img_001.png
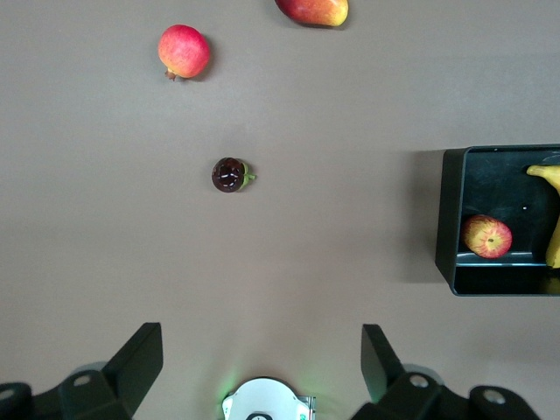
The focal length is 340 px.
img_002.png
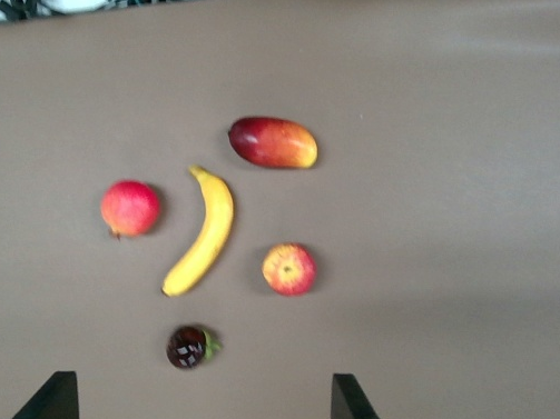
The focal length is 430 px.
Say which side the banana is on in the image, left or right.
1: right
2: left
2
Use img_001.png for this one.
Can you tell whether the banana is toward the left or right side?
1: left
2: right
2
